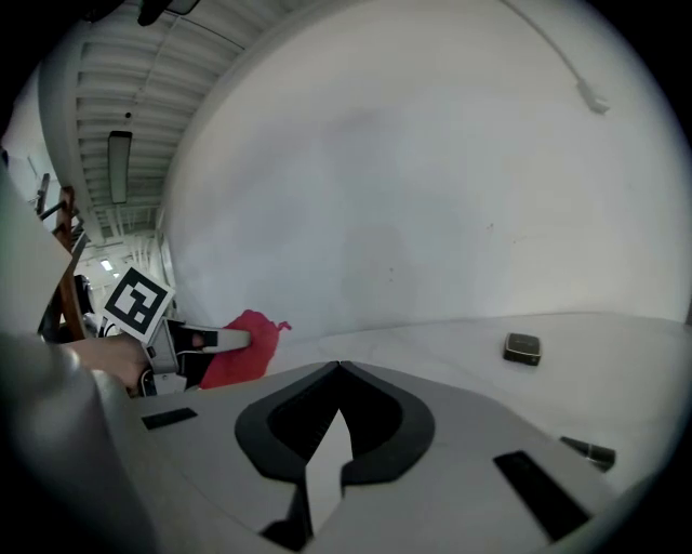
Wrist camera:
What is the Euclidean distance between the cloth near (245, 353) and the spot at (319, 273)? In metres, please. Answer in a sentence.
The distance is about 0.310 m.
What's the distance to the cloth near (245, 353) from the camera position? In metres, please. Tell me briefly.
Somewhere near 0.202 m.
Say which is more distant from the camera: the spot at (233, 199) or the spot at (424, 146). Answer in a sentence.
The farther one is the spot at (233, 199).
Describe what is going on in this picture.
A hand-held gripper on the left, with a black and white square marker on it, is by a soft red item. Two small dark objects lie on a white surface to the right, in front of a plain white wall. The jaws of another gripper fill the bottom of the view.
distance the spot at (222, 182) and the spot at (233, 199)
In metres, please. Answer in a sentence.
It's about 0.146 m.
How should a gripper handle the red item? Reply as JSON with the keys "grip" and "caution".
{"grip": "pinch a fold of the soft material between the fingers", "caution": "lift it slowly so that it doesn't snag or slip"}
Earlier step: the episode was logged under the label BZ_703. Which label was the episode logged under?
The episode was logged under the label BZ_703.
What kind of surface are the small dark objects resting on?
They are resting on a plain white surface next to a white wall.
